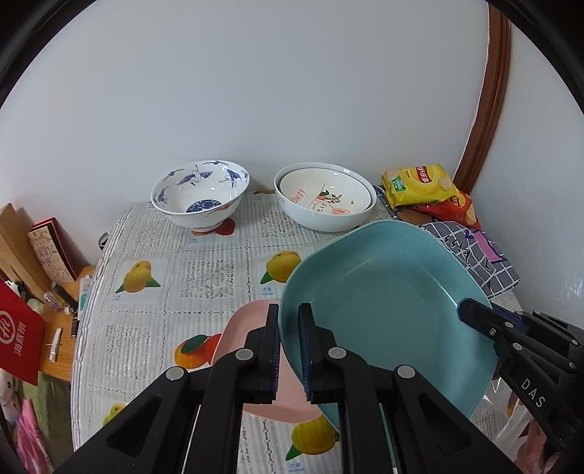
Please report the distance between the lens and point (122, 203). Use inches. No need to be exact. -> Somewhere near 17 in.
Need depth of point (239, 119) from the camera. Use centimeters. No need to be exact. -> About 38 cm from the camera.
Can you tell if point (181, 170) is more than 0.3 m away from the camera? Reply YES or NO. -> YES
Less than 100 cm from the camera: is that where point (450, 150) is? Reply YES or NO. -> YES
